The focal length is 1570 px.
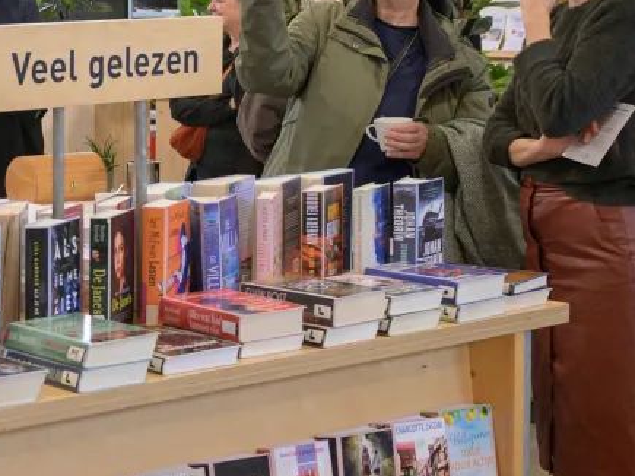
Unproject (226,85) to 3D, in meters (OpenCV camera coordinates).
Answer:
(-0.31, -0.52, 5.33)

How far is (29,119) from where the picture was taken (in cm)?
749

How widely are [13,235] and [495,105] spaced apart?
1.66m

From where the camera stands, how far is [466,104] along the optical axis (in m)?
3.71

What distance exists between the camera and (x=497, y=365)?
10.7 feet

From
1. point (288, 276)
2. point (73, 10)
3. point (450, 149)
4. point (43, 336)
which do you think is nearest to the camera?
point (43, 336)

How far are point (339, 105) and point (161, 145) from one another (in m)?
4.85

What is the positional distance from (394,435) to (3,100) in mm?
1033

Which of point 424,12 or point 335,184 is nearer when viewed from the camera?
point 335,184

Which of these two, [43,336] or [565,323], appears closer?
[43,336]

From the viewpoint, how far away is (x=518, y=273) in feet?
10.8

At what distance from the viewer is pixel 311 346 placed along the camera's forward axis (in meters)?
2.82

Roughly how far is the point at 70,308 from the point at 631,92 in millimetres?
1448

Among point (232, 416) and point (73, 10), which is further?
point (73, 10)

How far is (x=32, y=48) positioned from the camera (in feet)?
8.48

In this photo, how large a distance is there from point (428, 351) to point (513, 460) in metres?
0.32

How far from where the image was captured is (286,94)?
12.0 feet

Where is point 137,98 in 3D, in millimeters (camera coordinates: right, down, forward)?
(-317, -247, 2757)

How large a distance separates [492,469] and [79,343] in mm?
1128

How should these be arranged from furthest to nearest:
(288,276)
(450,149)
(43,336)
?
(450,149)
(288,276)
(43,336)

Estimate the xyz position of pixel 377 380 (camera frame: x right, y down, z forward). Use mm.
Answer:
(118, 282, 3107)

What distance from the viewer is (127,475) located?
8.85ft

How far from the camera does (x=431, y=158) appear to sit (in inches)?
140
